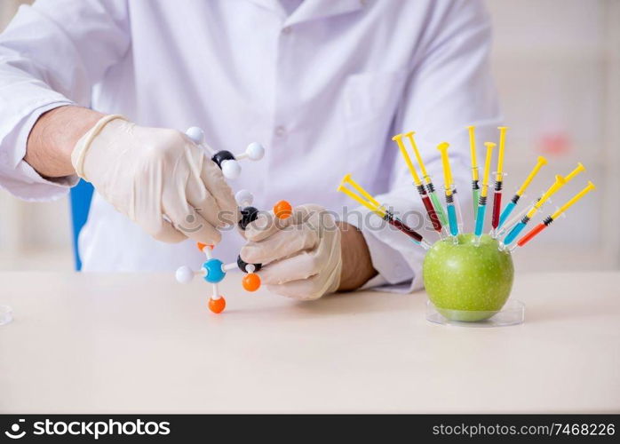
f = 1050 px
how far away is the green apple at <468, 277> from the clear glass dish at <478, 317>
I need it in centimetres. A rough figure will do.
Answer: 4 centimeters
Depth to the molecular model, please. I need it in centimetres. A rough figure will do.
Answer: 98 centimeters
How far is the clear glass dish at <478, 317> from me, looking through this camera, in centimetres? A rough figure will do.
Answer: 95 centimeters
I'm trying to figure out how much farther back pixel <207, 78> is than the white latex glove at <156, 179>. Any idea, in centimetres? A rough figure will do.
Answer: 35 centimeters
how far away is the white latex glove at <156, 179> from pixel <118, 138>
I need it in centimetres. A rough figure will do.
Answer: 6 centimeters
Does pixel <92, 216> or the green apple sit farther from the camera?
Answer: pixel <92, 216>
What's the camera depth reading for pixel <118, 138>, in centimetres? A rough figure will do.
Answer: 95 centimeters
